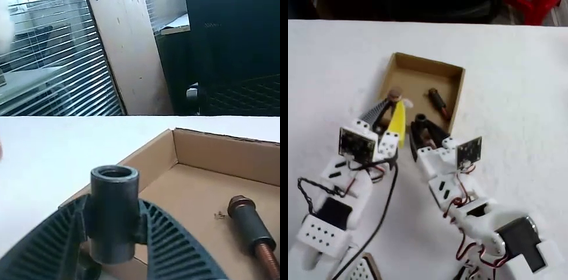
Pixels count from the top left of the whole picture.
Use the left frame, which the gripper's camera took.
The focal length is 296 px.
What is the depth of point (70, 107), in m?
1.085
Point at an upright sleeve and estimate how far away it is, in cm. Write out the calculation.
Location: (114, 188)
Edge pixels: (112, 165), (112, 264)
Size in pixels = 264 − 165 = 99 px
Physical size ≈ 3.9 cm
Distance = focal length × physical size / size in pixels = 296 × 3.9 / 99 = 11.7 cm
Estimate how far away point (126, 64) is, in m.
1.125
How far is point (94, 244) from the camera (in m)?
0.118
